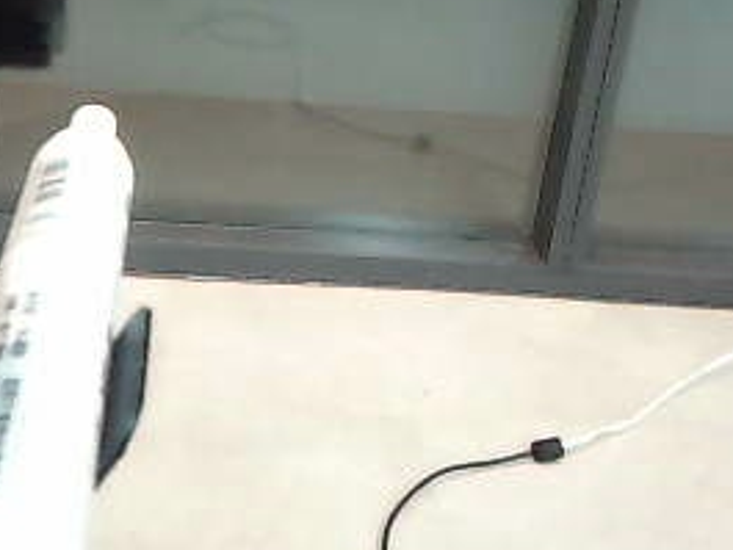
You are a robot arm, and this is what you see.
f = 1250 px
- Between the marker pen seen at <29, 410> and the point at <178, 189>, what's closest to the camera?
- The nearer one is the marker pen seen at <29, 410>.
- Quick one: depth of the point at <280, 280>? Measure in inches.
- 70.6 in from the camera.
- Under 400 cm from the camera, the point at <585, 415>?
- Yep.
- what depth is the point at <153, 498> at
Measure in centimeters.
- Roughly 141.7 cm from the viewpoint.
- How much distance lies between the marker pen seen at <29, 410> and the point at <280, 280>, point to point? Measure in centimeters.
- Roughly 167.4 cm in a straight line.
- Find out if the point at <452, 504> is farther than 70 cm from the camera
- Yep.
